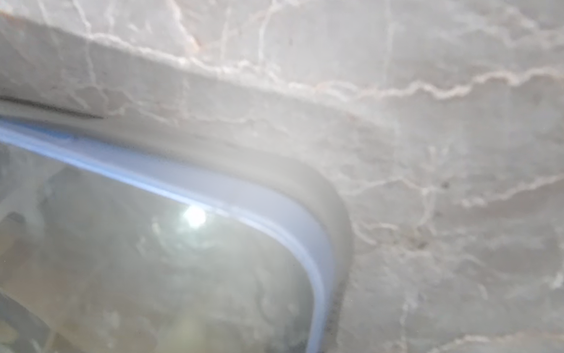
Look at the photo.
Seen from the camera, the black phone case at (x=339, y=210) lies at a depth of 8.0 centimetres.
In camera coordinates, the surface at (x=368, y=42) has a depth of 7.0 centimetres.
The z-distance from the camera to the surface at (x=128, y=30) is 8.0 centimetres.
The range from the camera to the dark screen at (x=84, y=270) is 9.0 centimetres.
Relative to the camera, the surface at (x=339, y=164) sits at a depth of 7.8 centimetres.
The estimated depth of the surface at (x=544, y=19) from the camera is 6.3 centimetres.
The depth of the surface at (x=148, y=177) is 7.6 centimetres.
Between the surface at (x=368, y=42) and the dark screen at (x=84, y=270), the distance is 6.3 centimetres.
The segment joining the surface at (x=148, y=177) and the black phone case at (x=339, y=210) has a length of 3.1 centimetres.
